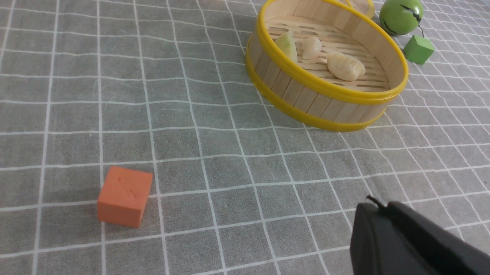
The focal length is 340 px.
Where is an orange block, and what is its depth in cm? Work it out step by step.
Position in the image: (124, 192)
Endpoints: (118, 224), (129, 169)
Span in the image = √((129 - 118)² + (224 - 169)²) = 56 px
Actual span ≈ 4.7 cm
Depth = focal length · actual span / span in the image = 340 · 4.7 / 56 = 28.5 cm
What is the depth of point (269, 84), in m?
0.45
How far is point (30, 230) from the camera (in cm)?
27.3
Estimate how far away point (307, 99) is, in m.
0.43
